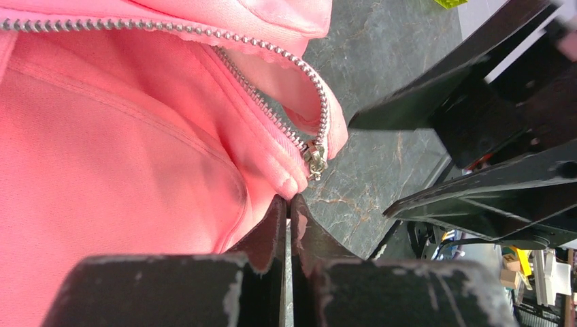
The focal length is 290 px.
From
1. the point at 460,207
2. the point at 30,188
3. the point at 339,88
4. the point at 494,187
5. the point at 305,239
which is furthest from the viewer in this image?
the point at 339,88

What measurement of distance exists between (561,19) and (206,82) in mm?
191

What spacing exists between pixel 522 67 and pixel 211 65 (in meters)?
0.18

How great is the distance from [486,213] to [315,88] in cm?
13.2

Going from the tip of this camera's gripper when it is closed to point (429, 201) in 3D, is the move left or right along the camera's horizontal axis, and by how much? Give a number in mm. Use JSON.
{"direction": "right", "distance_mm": 72}

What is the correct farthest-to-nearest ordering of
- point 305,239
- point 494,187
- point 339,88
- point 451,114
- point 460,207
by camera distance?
point 339,88
point 451,114
point 460,207
point 494,187
point 305,239

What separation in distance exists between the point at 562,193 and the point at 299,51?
0.500 ft

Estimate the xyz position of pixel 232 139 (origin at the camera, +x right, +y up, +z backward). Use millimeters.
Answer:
(-32, 13, -155)

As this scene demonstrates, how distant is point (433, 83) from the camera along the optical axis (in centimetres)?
17.5

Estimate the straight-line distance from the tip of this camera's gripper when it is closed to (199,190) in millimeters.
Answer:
50

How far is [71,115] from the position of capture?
0.396 ft

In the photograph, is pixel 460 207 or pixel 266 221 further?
pixel 460 207

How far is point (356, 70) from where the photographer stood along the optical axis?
0.962 ft

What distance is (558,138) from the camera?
153mm

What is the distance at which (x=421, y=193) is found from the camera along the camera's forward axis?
0.505 feet

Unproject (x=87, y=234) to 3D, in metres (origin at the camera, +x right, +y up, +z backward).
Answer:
(-0.089, -0.030, -0.127)

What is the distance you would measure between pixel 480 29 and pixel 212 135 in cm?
16.8

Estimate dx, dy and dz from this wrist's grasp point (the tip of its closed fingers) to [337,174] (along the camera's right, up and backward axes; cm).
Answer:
(4.2, 0.9, -11.8)

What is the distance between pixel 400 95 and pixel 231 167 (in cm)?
11.0

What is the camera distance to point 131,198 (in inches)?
5.43

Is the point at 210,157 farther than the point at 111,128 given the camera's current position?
Yes

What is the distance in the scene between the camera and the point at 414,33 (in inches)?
15.37

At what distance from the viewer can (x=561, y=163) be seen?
0.435ft

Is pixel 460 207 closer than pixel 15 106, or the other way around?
pixel 15 106

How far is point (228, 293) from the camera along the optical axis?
3.1 centimetres

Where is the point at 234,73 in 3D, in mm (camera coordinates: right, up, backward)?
(-28, 43, -138)

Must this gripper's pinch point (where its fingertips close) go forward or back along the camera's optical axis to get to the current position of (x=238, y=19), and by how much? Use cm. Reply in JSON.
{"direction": "back", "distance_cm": 3.3}
